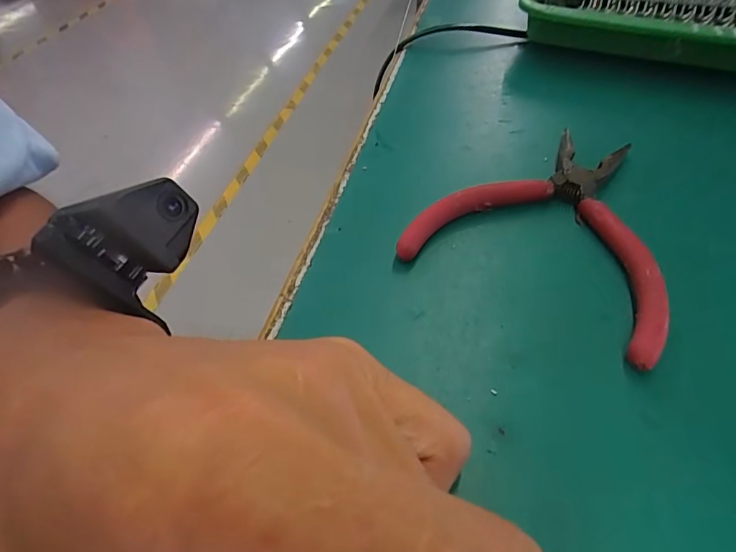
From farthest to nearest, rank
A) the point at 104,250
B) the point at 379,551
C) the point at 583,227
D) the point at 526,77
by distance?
the point at 526,77, the point at 583,227, the point at 104,250, the point at 379,551

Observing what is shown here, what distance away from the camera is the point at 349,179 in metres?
0.21

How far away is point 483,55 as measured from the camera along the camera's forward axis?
11.78 inches

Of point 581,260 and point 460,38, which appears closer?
point 581,260

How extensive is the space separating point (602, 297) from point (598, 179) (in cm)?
6.0

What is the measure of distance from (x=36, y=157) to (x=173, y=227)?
167mm

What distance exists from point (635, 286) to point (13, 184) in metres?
0.30

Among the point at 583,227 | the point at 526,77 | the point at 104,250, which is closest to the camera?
the point at 104,250

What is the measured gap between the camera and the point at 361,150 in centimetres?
22.6

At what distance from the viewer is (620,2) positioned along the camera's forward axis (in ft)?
0.94

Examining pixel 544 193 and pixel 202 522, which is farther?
pixel 544 193

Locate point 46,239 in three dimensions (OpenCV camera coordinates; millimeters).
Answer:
(-110, -13, 154)

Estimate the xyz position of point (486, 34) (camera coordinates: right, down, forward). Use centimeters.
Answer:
(7.9, -16.1, 30.0)

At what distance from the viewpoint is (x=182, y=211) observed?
0.17 m

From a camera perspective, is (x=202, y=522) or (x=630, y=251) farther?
(x=630, y=251)

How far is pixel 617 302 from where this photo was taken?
0.16 meters

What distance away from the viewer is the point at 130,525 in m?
0.06

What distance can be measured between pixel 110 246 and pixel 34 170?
15.4 cm

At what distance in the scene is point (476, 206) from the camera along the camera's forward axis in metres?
0.19

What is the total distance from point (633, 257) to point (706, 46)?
16.5cm

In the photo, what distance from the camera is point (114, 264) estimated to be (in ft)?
0.55

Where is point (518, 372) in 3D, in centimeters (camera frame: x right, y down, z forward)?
(4.9, 3.1, 14.6)
